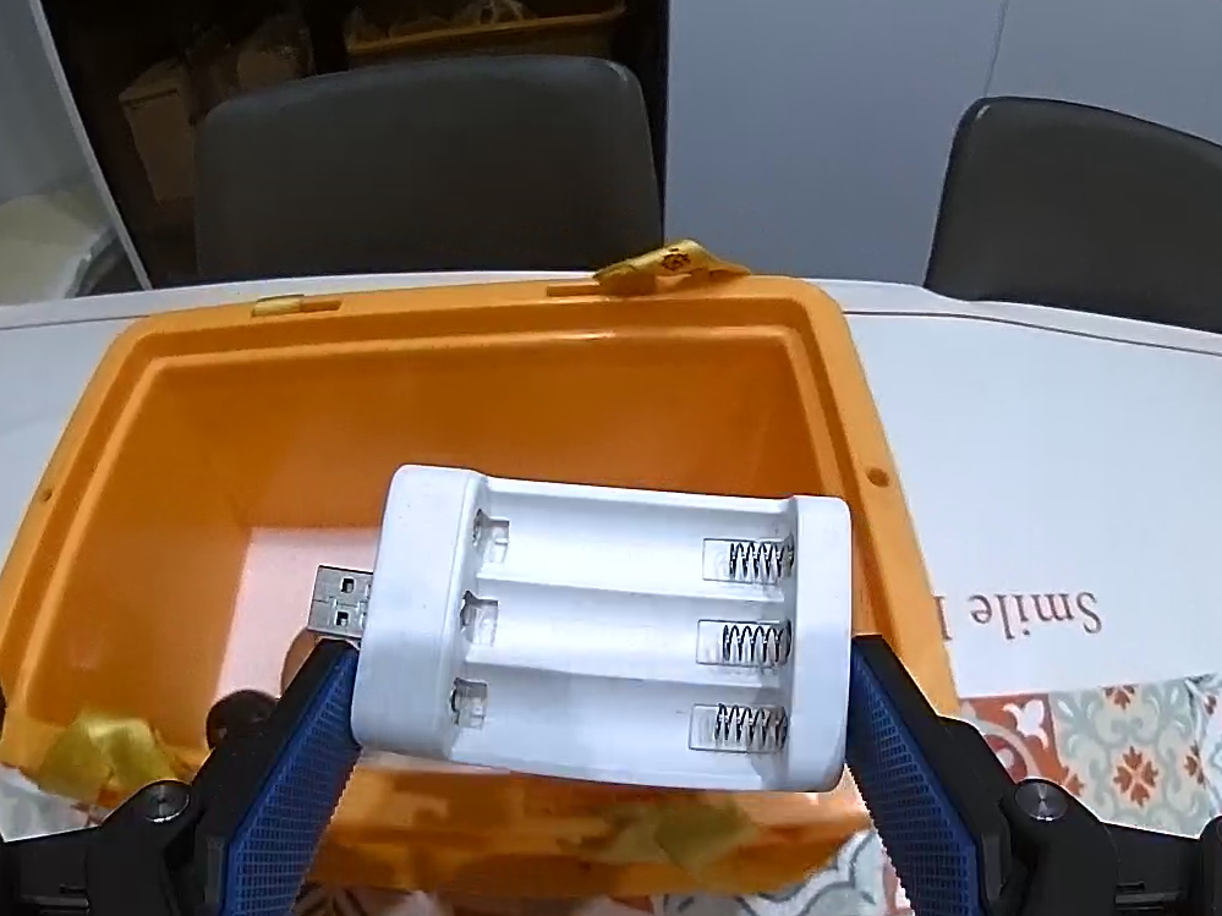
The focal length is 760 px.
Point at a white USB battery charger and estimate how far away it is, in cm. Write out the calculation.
Location: (608, 627)
Edge pixels: (363, 613), (849, 650)
Size in pixels = √((849 − 363)² + (650 − 613)²) = 487 px
Physical size ≈ 7.3 cm
Distance from the camera = focal length × physical size ÷ size in pixels = 760 × 7.3 ÷ 487 = 11.4 cm
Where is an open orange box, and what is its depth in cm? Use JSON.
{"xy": [198, 444], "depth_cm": 31.1}
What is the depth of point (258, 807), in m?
0.072
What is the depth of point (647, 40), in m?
0.810
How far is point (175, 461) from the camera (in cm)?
29.3
